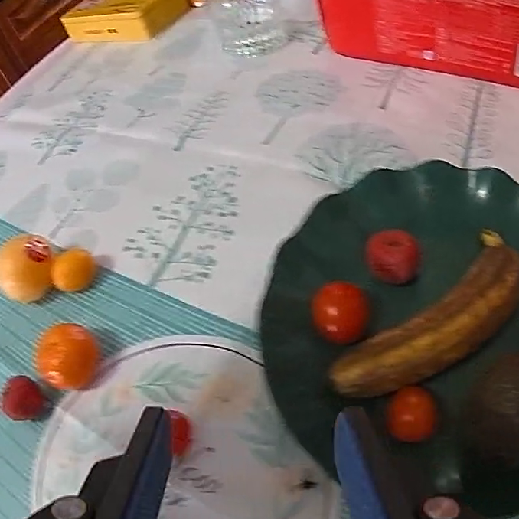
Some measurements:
### Which horizontal direction does the red tomato located at (x=337, y=307) take toward the dark green plate located at (x=444, y=204) in this image, right or left?
Right

### Is the red tomato located at (x=337, y=307) too wide to fit between the fingers when they open to 7 centimeters? True or false?
False

### Vertical direction only, in the image: which way is the dark green plate located at (x=444, y=204) from the banana, up or down?
Up

